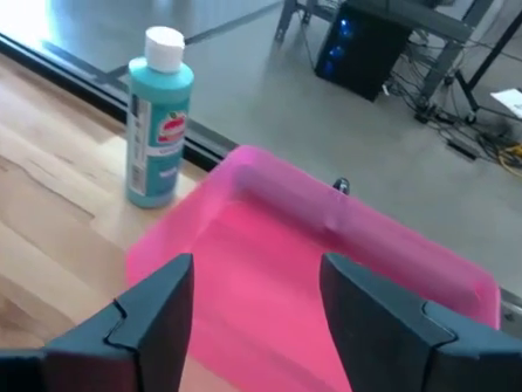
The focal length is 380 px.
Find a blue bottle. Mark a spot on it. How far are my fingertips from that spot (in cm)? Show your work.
Where the fingertips would meet: pixel (266, 271), depth ≈ 10.9 cm
Blue bottle: pixel (159, 74), depth ≈ 28.4 cm
Ahead = object depth − fingertip depth = 28.4 − 10.9 = 17.5 cm
Right of the fingertips ≈ -6.3 cm
Down from the fingertips ≈ -11.7 cm
Distance = √(ahead² + right² + down²) = √(17.5² + (-6.3)² + (-11.7)²) = 22.0 cm
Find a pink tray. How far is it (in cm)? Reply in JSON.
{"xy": [261, 218], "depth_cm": 39.7}
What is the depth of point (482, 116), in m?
2.676
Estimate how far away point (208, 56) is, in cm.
249.7
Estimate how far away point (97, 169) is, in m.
0.396
